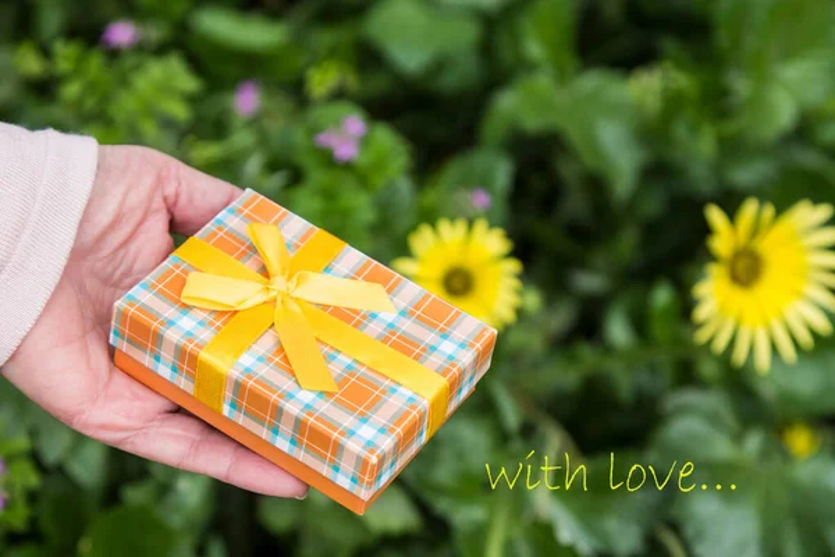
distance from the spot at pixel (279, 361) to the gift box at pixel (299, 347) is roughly 0.7 centimeters
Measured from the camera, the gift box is 43.5 centimeters away.
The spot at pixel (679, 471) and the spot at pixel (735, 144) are 14.3 centimeters apart.
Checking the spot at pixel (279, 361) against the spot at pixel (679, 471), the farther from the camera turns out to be the spot at pixel (679, 471).
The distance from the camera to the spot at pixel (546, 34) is 61.6 centimeters.
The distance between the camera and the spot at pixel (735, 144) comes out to 62.4 centimeters.
